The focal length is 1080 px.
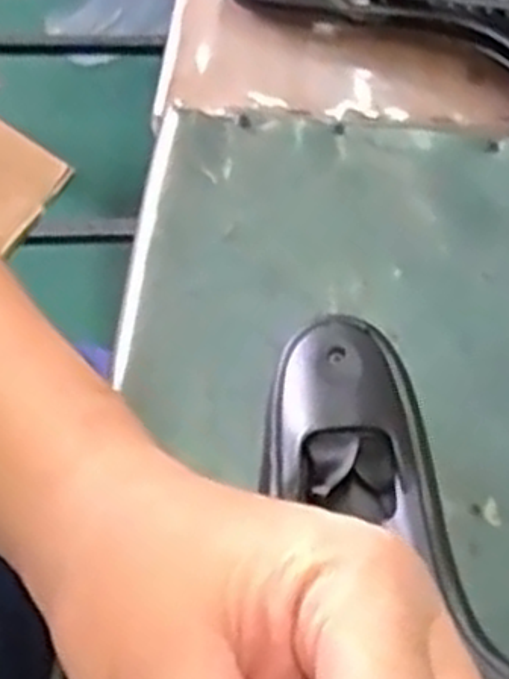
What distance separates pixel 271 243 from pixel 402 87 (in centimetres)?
11.7

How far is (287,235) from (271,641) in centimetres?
25.2

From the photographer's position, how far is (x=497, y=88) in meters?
0.485

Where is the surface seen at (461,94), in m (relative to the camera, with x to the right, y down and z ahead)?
(0.096, -0.114, 0.490)

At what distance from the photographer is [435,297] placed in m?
0.427

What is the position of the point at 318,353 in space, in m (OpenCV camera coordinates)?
(0.022, 0.005, 0.370)

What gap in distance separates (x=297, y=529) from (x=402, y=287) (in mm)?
226

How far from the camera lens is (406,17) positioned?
49.2cm

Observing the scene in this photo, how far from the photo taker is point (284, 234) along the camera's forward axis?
442mm

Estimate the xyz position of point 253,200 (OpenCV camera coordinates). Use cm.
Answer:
(0.0, -5.8, 44.9)

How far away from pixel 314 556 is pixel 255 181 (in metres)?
0.267

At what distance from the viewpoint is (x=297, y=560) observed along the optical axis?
0.211 metres

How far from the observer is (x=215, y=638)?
209mm

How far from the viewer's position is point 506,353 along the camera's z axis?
41.5 cm

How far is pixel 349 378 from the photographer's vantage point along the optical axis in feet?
1.187

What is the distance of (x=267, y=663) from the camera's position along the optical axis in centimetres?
21.2
